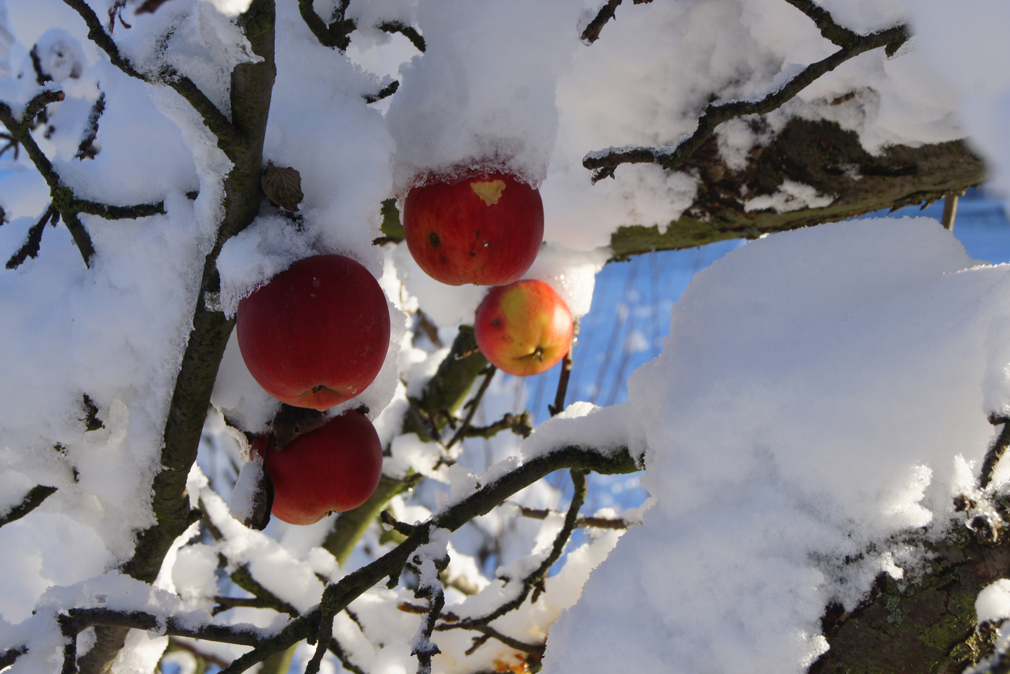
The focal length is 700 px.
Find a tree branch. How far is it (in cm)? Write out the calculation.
Location: (749, 106)
Edges: (594, 182), (906, 27)
Apparent size = sqrt((906 - 594)**2 + (182 - 27)**2) = 348 px
True size ~ 17.1 cm
Depth = focal length * true size / apparent size = 700 * 17.1 / 348 = 34.4 cm
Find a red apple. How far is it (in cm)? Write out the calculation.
Location: (314, 331)
Edges: (260, 384), (373, 277)
Apparent size = sqrt((373 - 260)**2 + (384 - 277)**2) = 156 px
True size ~ 7.6 cm
Depth = focal length * true size / apparent size = 700 * 7.6 / 156 = 34.1 cm
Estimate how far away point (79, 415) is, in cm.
38.8
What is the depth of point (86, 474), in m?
0.408
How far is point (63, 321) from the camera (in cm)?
39.0
